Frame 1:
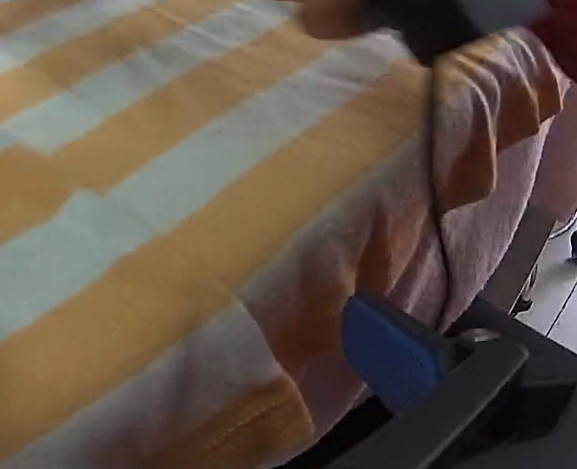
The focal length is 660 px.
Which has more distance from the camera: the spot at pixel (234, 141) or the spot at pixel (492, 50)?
the spot at pixel (492, 50)

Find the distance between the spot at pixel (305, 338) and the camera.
7.5 inches

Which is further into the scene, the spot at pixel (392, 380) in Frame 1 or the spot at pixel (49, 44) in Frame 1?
the spot at pixel (49, 44) in Frame 1

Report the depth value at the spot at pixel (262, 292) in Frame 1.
6.9 inches

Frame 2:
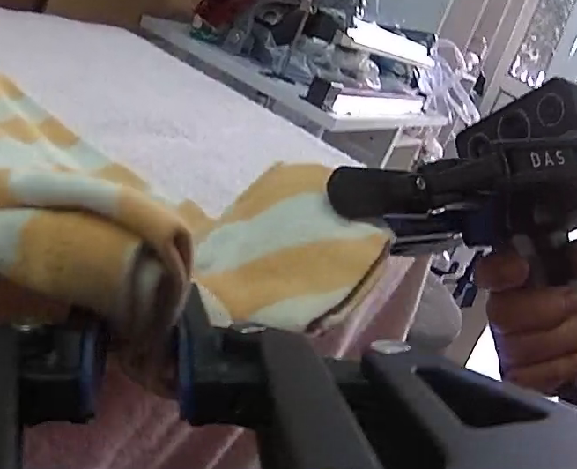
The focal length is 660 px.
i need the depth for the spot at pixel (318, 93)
28.5 inches

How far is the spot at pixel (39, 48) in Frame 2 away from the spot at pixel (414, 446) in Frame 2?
19.5 inches

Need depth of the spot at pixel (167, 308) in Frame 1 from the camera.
6.3 inches

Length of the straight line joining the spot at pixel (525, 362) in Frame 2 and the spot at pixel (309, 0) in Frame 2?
22.8 inches

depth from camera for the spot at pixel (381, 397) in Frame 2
3.7 inches

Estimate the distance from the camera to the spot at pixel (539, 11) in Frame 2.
88.1 inches

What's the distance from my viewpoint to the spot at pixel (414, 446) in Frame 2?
3.3 inches

